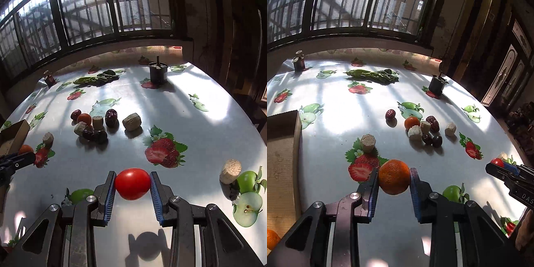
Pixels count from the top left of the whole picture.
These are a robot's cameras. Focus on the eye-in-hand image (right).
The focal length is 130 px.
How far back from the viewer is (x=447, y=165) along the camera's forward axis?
23.8 centimetres

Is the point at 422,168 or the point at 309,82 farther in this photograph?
the point at 309,82

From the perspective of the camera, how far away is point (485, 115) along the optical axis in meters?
0.397

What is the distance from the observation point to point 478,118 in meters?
0.402

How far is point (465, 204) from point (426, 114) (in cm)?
29.2

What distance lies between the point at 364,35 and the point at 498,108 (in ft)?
11.863

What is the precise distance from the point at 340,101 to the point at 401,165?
260 mm

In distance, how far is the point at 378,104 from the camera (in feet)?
1.028

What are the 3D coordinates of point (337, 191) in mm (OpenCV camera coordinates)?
(-91, 84, 153)

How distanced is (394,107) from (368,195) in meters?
0.269

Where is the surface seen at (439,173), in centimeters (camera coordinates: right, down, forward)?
(7.4, 7.4, 22.1)

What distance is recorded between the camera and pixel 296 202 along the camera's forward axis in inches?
4.10

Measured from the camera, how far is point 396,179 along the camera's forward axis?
0.098 metres

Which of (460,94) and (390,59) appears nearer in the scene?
(460,94)

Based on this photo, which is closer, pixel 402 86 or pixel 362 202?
pixel 362 202

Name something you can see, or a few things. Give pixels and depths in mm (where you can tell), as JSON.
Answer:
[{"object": "cardboard box", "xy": [271, 164]}, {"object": "orange tangerine", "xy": [394, 176], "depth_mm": 98}]

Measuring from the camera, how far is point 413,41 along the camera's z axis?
1050mm

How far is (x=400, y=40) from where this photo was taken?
101.0cm
